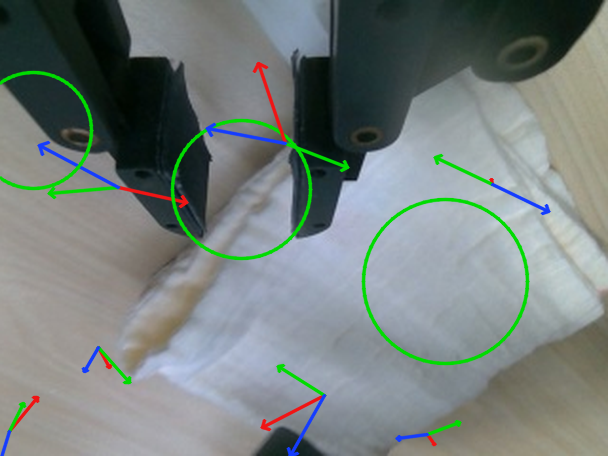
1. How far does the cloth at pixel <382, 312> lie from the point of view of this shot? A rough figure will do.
154 millimeters
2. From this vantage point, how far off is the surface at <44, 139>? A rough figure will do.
126 millimeters
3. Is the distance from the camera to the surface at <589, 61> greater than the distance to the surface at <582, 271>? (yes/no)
No
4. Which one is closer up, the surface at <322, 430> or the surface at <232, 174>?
The surface at <232, 174>
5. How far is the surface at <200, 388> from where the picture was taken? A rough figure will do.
149 millimeters
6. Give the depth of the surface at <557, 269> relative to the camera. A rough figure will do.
152 millimeters
